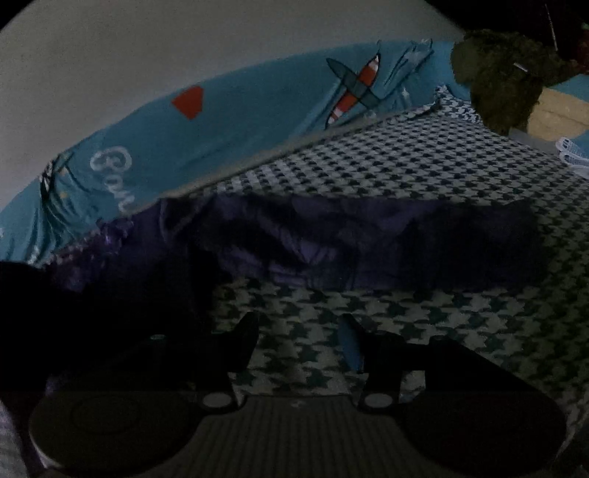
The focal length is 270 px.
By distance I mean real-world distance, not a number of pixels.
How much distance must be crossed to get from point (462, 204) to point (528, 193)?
10.0 cm

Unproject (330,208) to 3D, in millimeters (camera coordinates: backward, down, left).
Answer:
(-290, -50, -35)

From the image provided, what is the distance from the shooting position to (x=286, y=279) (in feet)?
0.771

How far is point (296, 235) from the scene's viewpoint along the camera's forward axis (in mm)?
259

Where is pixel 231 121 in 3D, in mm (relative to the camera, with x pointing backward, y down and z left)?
(-416, -225, 110)

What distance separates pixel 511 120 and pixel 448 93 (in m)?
0.186

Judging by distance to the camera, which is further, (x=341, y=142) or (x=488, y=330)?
(x=341, y=142)

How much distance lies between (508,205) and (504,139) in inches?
8.57

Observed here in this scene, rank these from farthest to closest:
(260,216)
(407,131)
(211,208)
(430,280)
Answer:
(407,131) → (211,208) → (260,216) → (430,280)

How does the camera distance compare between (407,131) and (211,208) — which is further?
(407,131)

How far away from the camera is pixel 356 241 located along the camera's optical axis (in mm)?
246

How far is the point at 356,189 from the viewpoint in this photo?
31.4 cm

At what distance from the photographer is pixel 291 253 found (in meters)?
0.250

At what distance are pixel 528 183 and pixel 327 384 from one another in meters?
0.328

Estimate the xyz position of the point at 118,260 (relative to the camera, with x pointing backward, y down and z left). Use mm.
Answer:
(-311, 7, 237)

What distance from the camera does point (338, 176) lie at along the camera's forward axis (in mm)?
344

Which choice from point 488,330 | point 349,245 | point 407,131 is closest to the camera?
point 488,330

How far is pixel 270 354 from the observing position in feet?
0.645

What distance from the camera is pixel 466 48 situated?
32.7 cm

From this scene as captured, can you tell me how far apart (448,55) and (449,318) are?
56.7 cm

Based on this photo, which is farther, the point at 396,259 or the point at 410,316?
the point at 396,259

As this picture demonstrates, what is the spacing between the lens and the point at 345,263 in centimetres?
22.9

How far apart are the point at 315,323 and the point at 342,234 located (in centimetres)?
9.0
